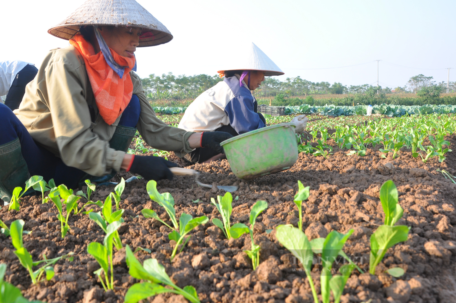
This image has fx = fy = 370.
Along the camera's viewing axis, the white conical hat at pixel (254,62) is 213 centimetres out.
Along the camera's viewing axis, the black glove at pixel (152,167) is 139 centimetres out.
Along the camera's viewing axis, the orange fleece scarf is 147 centimetres out.
